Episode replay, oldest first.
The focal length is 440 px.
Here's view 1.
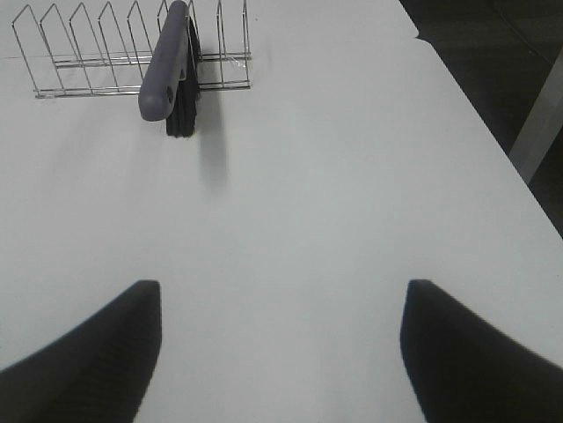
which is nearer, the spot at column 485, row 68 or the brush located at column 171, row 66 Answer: the brush located at column 171, row 66
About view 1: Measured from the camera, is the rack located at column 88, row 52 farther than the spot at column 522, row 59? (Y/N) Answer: N
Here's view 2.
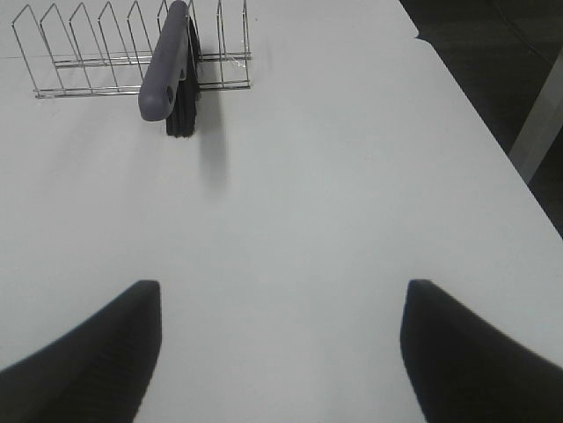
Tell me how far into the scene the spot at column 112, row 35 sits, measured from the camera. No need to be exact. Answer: approx. 74 centimeters
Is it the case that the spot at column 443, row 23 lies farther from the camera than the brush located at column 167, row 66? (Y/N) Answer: Y
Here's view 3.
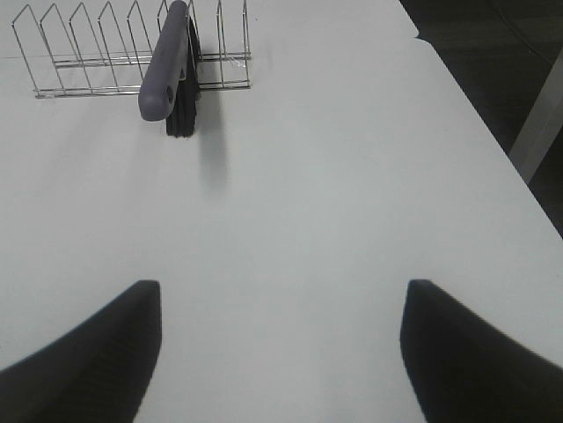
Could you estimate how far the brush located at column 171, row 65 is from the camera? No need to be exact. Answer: approx. 45 centimeters
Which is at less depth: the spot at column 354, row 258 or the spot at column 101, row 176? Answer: the spot at column 354, row 258
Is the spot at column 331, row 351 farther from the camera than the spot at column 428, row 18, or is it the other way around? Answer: the spot at column 428, row 18
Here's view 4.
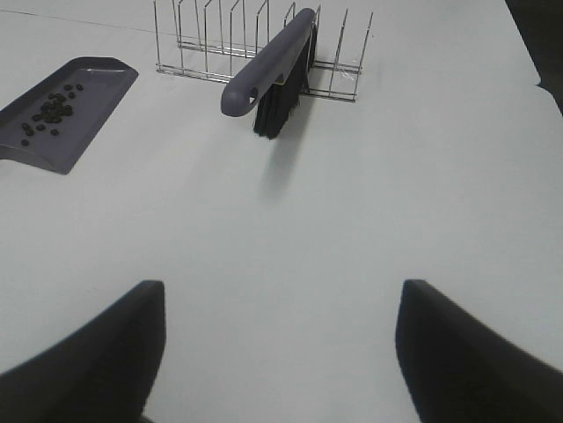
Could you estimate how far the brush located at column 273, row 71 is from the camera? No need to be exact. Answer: approx. 45 centimeters
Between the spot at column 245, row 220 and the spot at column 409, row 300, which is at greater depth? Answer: the spot at column 245, row 220
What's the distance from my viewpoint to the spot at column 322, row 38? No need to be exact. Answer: approx. 77 centimeters
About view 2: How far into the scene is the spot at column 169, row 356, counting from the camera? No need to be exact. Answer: approx. 36 centimeters
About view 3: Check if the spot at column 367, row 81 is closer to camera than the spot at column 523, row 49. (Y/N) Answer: Y
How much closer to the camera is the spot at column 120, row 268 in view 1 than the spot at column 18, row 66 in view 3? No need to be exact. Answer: 25 centimeters
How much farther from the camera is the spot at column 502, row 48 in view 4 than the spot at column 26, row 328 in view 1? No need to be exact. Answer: 40 centimeters
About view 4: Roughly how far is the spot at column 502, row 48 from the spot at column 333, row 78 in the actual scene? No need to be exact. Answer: approx. 35 centimeters
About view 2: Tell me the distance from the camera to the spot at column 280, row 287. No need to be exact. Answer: approx. 41 centimeters
